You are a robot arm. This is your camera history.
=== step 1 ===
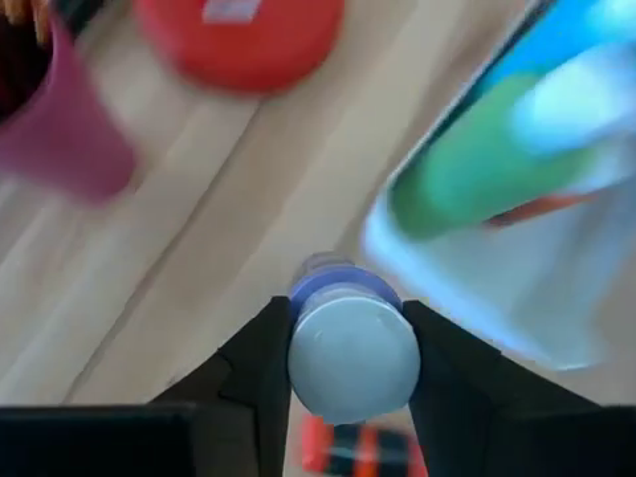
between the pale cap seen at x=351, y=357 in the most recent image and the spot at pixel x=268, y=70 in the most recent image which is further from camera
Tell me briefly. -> It's the spot at pixel x=268, y=70 in the most recent image.
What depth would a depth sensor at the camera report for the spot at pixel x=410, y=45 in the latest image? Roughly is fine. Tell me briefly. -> I'd estimate 325 millimetres.
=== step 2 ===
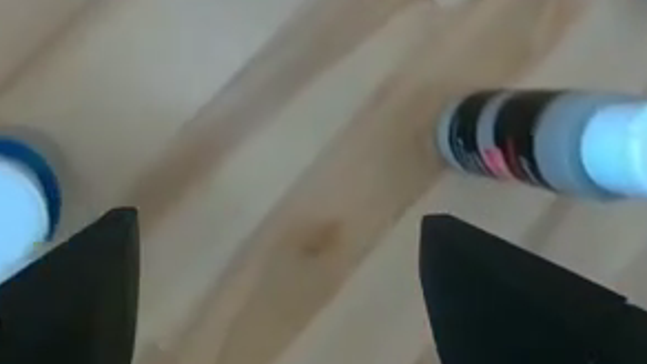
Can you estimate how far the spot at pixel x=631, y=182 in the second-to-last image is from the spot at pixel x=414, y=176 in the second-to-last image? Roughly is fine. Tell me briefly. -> Estimated: 189 millimetres.
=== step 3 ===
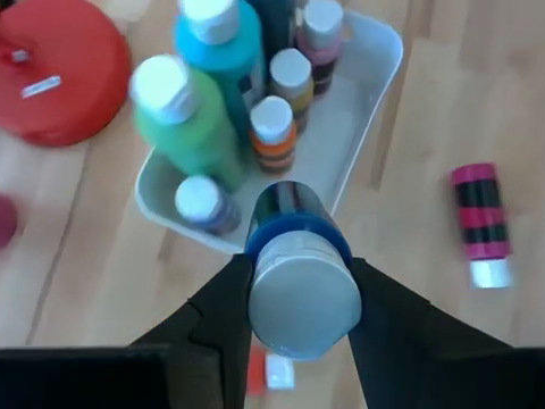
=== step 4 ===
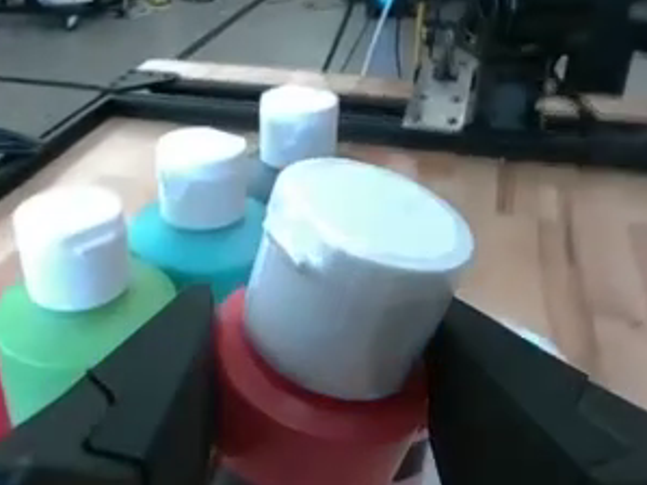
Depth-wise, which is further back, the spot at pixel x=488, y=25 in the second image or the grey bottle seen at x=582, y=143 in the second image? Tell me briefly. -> The spot at pixel x=488, y=25 in the second image is the farther one.
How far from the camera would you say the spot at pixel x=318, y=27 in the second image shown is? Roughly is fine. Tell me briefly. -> Depth: 266 millimetres.
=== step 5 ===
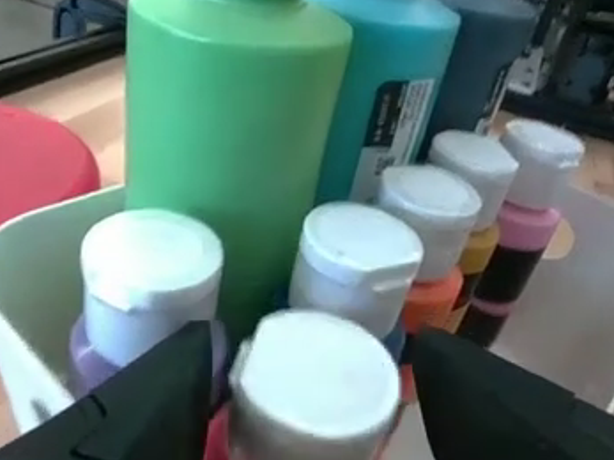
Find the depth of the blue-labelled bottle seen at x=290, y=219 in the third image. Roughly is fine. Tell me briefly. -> It's roughly 112 millimetres from the lens.
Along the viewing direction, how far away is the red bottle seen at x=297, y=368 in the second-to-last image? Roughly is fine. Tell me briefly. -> Roughly 91 millimetres from the viewpoint.
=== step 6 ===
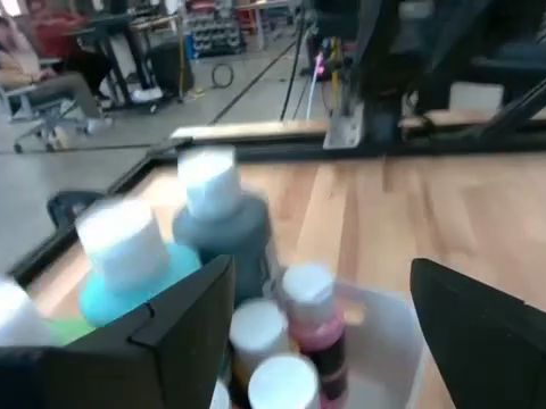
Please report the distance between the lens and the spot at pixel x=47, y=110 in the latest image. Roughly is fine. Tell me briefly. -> Looks like 3384 millimetres.
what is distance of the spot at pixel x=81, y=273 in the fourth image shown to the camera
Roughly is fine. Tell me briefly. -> Somewhere near 164 millimetres.
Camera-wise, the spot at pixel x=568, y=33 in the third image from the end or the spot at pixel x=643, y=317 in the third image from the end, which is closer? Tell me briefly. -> Looks like the spot at pixel x=643, y=317 in the third image from the end.
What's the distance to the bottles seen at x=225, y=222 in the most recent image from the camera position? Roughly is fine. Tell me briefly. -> 172 millimetres, roughly.
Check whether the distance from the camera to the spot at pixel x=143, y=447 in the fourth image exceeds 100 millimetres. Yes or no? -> No
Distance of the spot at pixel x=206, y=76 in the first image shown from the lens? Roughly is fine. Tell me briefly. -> The spot at pixel x=206, y=76 in the first image shown sits about 283 millimetres away.
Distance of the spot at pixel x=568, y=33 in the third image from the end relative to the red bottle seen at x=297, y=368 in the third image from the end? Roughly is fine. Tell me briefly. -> Around 527 millimetres, point to point.
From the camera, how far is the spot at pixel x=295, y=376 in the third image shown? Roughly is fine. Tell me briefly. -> Somewhere near 306 millimetres.
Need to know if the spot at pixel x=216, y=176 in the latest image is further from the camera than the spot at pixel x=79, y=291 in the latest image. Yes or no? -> No
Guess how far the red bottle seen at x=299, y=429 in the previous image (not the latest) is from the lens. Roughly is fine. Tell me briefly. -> Around 81 millimetres.
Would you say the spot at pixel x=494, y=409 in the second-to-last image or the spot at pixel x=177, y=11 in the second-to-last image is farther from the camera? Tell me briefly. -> Probably the spot at pixel x=177, y=11 in the second-to-last image.
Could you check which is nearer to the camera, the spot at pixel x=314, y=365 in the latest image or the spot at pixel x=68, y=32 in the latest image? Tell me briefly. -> It looks like the spot at pixel x=314, y=365 in the latest image is nearer.
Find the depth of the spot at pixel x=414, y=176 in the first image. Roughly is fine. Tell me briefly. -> About 238 millimetres from the camera.
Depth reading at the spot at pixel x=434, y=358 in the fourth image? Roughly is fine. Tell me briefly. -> I'd estimate 95 millimetres.
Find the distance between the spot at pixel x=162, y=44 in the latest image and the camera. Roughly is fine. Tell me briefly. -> 3993 millimetres.
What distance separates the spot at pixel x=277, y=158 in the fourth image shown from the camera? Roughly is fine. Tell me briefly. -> The spot at pixel x=277, y=158 in the fourth image shown sits about 239 millimetres away.
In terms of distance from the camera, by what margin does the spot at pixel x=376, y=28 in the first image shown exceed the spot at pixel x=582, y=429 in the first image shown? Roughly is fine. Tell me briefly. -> Depth difference is 280 millimetres.
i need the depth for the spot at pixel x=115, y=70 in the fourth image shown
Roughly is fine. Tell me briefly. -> Maybe 3221 millimetres.
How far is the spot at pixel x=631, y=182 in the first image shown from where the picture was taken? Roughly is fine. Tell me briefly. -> It's roughly 313 millimetres from the lens.
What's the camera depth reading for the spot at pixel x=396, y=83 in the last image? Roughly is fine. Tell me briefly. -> It's roughly 472 millimetres from the lens.
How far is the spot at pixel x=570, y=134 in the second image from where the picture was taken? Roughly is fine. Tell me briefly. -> I'd say 216 millimetres.
